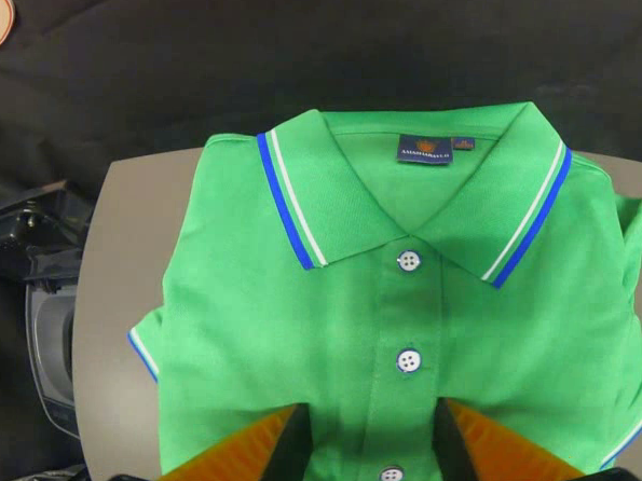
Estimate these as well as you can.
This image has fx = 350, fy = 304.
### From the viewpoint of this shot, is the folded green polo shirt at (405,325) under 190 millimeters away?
yes

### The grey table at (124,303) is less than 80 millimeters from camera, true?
no

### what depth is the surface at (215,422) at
Its depth is about 133 millimeters.

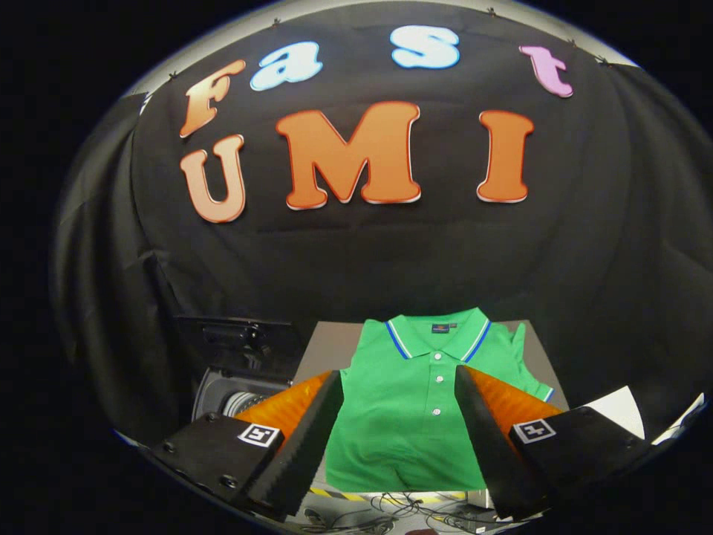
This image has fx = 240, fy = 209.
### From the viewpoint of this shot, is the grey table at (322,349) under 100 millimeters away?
no

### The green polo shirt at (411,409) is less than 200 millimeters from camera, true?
no

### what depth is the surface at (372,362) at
Its depth is about 316 millimeters.

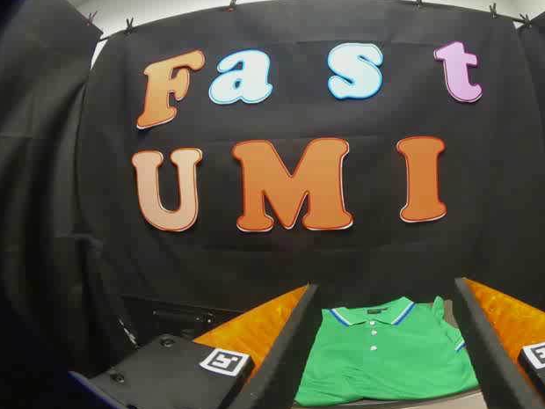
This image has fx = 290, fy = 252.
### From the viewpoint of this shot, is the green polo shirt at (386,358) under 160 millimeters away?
no

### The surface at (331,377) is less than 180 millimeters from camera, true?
no

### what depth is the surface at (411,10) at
Its depth is about 916 millimeters.

